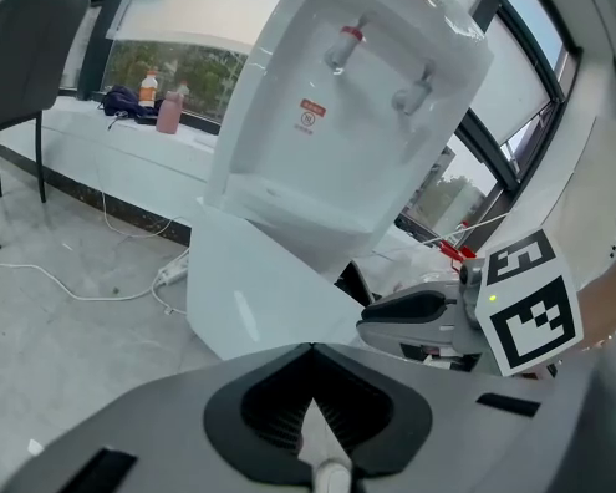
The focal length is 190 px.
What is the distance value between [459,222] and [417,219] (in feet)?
1.22

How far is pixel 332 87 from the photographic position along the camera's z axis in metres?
0.21

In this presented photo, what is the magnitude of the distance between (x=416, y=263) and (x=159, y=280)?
0.89 meters

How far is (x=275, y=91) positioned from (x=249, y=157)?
9.7 cm

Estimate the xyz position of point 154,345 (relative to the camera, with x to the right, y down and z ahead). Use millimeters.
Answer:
(-408, 260, 386)

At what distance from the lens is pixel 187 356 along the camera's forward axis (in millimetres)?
410

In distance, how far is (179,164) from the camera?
0.52 meters

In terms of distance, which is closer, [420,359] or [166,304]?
[420,359]

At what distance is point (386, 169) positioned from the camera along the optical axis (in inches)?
10.96

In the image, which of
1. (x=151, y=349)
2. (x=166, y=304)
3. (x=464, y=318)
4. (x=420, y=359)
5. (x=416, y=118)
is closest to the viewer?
(x=464, y=318)

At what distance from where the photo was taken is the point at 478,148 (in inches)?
29.33

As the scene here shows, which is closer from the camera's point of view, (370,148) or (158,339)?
(370,148)

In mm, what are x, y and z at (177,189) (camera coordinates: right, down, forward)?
(-447, -194, 561)

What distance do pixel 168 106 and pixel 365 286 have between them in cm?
91.7

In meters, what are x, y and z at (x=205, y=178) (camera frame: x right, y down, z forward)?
(-0.330, -0.219, 0.550)

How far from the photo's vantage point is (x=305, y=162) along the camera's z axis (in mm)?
269

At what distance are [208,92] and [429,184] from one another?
4.235ft

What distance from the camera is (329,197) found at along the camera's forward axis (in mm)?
304

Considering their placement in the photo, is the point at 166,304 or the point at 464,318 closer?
the point at 464,318

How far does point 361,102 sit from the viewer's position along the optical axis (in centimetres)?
22.3

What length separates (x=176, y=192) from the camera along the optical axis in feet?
1.85

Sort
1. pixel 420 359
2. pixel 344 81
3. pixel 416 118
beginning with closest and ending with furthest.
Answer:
pixel 420 359 → pixel 344 81 → pixel 416 118

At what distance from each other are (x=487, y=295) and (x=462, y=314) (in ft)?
0.14
